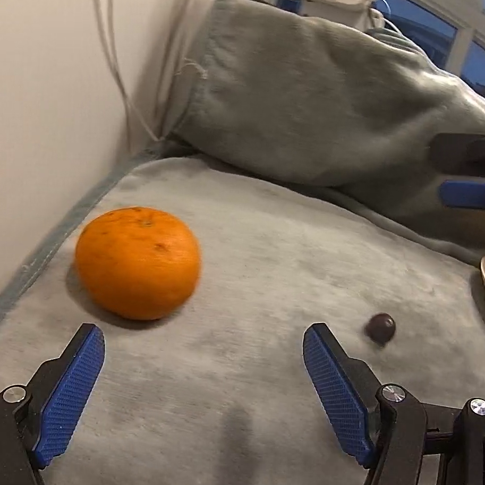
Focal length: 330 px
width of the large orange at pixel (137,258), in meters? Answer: ~0.069 m
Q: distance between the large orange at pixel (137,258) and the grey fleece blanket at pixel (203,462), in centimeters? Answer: ~10.4 cm
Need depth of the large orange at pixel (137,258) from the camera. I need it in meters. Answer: ~0.159 m
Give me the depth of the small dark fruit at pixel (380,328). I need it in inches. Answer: ~8.2 in
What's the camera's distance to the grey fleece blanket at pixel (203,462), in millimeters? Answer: ~123 mm
